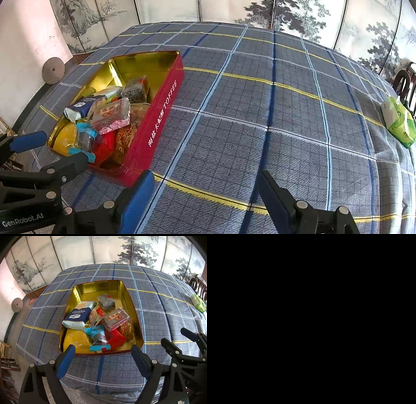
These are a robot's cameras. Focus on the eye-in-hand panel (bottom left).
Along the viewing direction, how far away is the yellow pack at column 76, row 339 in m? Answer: 0.161 metres.
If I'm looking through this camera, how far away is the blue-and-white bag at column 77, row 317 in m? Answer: 0.177 metres.
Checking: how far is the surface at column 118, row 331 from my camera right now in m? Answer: 0.168 metres.
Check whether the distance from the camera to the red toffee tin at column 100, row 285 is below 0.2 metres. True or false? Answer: False.
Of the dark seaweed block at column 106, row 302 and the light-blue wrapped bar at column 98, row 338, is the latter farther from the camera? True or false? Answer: False.
